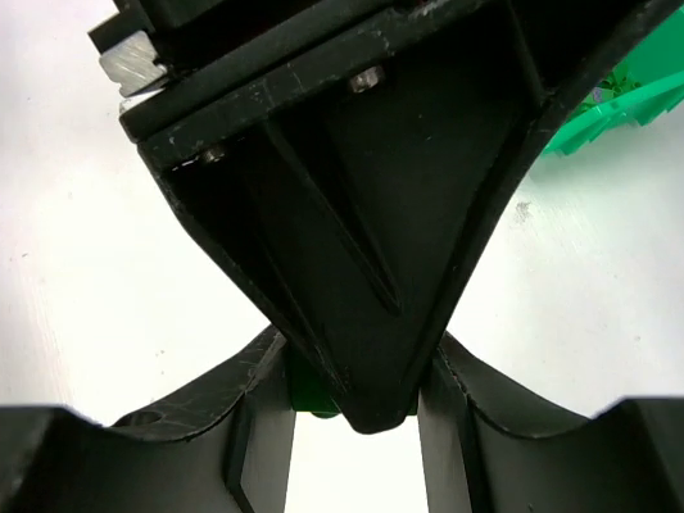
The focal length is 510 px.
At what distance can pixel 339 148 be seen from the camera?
0.090 meters

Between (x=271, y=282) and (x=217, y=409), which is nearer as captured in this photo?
(x=217, y=409)

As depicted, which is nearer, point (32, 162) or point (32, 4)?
point (32, 162)

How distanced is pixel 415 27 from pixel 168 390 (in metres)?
0.349

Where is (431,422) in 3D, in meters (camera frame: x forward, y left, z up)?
(0.110, -0.020, -0.036)

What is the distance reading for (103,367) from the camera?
0.366 meters

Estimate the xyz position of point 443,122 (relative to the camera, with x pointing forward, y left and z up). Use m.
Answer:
(0.085, -0.017, 0.023)

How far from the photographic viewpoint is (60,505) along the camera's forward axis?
0.039m

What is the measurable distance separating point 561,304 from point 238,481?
387 mm

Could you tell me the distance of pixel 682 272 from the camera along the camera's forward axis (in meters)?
0.428

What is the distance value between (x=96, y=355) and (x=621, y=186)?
0.461m

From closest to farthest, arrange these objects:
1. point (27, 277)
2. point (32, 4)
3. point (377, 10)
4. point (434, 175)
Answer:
point (377, 10), point (434, 175), point (27, 277), point (32, 4)

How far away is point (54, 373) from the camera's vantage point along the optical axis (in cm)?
36.1

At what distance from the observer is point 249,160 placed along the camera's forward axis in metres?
0.094

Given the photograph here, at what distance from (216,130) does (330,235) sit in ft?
0.099

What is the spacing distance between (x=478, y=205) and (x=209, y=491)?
62mm

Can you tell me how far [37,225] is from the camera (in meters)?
0.397

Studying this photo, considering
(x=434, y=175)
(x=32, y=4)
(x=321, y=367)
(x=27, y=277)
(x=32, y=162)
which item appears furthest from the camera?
(x=32, y=4)

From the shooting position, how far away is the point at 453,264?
0.097m

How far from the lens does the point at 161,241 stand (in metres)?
0.400

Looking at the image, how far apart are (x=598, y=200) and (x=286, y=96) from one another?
44.2 centimetres

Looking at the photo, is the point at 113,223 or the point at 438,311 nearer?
the point at 438,311

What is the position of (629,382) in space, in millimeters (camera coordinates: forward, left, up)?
(391, -228, -100)
